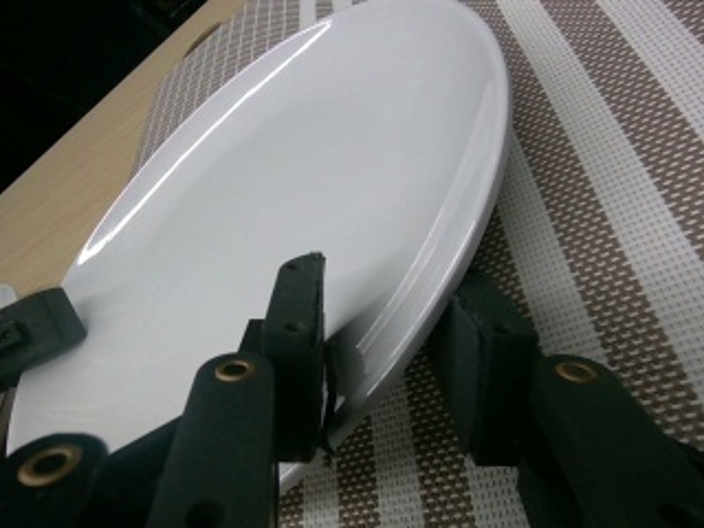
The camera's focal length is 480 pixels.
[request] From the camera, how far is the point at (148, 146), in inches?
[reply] It's roughly 12.7 in from the lens.
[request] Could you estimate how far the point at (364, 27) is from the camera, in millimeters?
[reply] 173 mm from the camera.
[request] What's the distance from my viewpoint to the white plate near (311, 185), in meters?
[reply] Depth: 0.168 m.
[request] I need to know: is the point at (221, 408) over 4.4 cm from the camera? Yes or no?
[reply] Yes.
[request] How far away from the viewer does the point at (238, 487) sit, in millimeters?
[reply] It's about 49 mm away.
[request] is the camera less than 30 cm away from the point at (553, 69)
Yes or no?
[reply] Yes.
